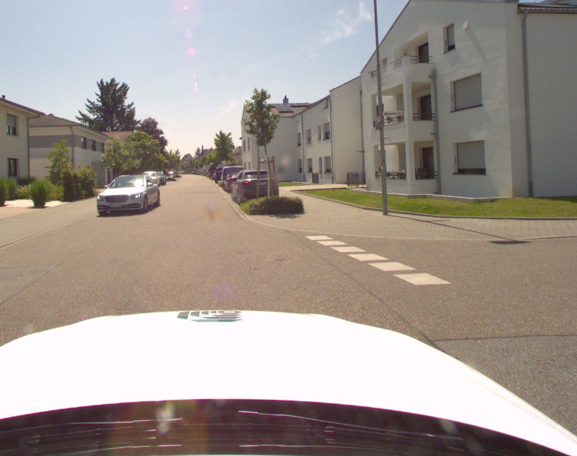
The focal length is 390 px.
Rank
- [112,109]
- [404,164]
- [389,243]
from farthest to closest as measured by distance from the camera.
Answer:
[112,109] → [404,164] → [389,243]

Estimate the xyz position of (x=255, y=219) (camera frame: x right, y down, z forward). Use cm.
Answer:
(-112, -28, 1247)

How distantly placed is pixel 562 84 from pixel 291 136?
1152 inches

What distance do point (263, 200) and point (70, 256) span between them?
8.09m

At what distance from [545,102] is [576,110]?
53.7 inches

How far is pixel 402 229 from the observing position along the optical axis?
1030cm

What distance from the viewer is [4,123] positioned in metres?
20.6

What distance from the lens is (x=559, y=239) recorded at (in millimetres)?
9159

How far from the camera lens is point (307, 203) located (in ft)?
57.2

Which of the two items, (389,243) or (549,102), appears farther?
(549,102)

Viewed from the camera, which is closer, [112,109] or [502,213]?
[502,213]

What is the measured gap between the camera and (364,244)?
27.1 ft

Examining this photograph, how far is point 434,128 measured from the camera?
20.6 meters

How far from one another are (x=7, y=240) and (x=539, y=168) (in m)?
18.9

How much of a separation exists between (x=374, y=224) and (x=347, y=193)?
11563 millimetres

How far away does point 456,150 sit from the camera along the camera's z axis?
65.3ft

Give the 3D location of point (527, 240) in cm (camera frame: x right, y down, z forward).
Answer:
(452, 14, 898)

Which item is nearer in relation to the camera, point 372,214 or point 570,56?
point 372,214

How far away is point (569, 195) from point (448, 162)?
4417mm

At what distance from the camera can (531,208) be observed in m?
14.5

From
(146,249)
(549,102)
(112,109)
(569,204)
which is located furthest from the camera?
(112,109)

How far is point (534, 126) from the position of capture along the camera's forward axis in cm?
1723

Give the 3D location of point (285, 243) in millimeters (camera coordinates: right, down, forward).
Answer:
(-130, 278, 8239)
